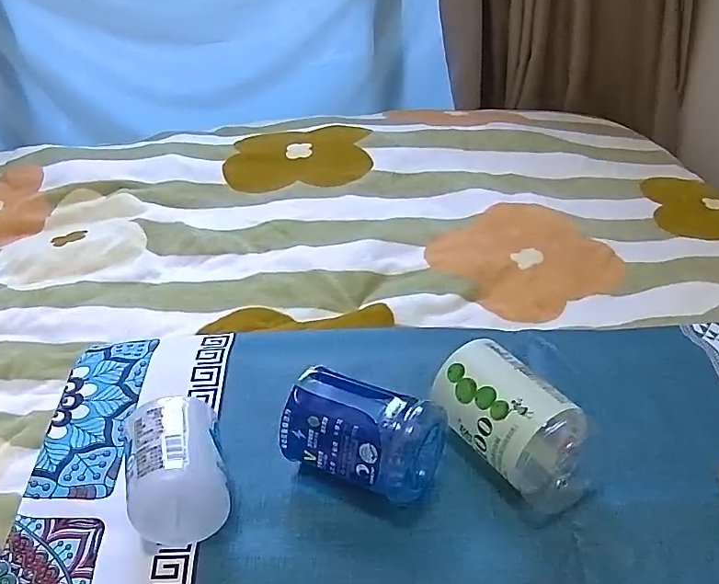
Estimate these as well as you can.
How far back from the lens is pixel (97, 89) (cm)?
157.9
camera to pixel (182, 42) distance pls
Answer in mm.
1551
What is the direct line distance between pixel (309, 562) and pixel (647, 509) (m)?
0.220
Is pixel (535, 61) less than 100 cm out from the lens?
Nope
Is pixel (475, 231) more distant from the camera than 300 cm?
Nope
